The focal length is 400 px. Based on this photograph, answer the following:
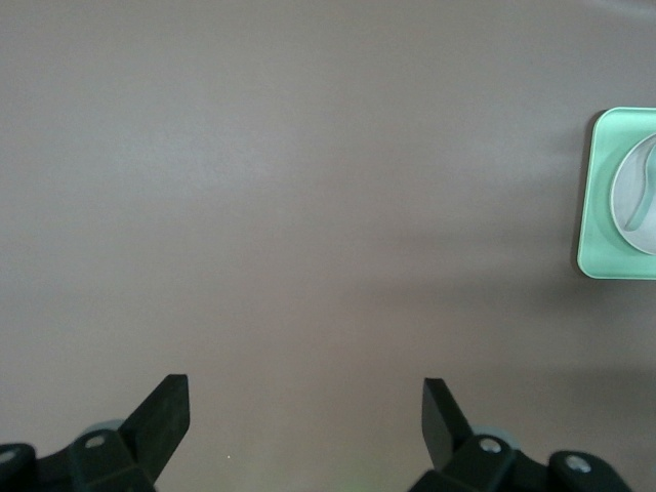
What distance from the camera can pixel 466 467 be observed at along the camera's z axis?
98mm

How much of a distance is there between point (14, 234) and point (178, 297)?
0.889 ft

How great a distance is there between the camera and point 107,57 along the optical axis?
58.2 cm

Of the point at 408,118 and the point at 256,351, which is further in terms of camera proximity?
the point at 256,351

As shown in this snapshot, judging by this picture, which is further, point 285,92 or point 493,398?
point 493,398

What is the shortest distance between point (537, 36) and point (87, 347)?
2.815ft

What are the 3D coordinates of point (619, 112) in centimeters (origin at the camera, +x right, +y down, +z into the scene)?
(44.3, -21.2, 60.4)

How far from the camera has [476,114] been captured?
23.85 inches

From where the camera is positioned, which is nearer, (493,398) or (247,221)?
(247,221)

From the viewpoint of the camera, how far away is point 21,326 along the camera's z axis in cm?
63.6

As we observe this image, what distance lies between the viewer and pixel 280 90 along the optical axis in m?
0.59

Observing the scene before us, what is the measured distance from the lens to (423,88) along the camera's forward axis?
0.60 m

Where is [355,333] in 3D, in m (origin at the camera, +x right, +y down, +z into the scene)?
(0.039, 0.136, 0.649)

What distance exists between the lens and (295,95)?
23.46 inches

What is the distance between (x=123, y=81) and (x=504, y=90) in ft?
1.89

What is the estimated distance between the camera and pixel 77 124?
23.41 inches

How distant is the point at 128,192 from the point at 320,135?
308mm

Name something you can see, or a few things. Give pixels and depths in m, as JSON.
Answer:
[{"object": "tray", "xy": [604, 196], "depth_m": 0.622}]
